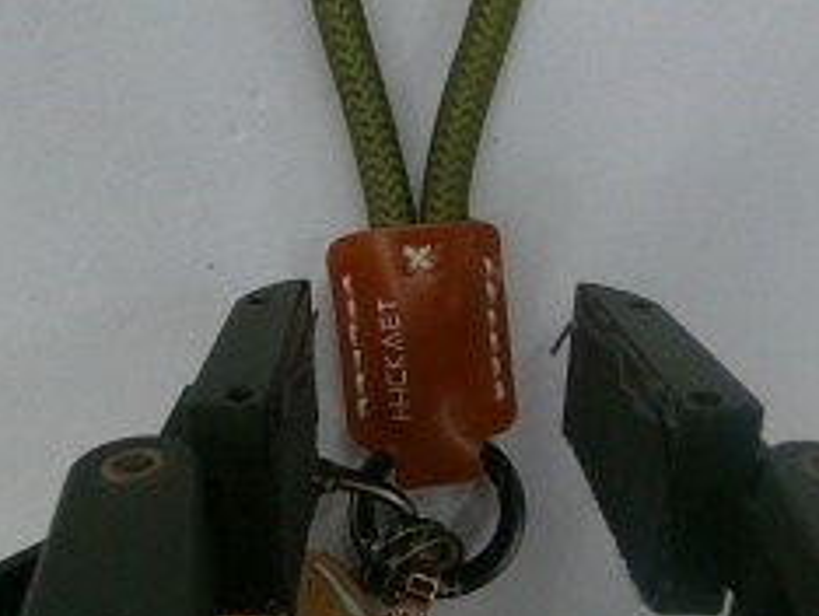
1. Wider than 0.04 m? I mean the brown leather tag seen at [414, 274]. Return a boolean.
False
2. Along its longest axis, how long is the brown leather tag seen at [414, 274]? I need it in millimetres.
Approximately 38 mm.
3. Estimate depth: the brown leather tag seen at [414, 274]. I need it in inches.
Approximately 4.3 in.
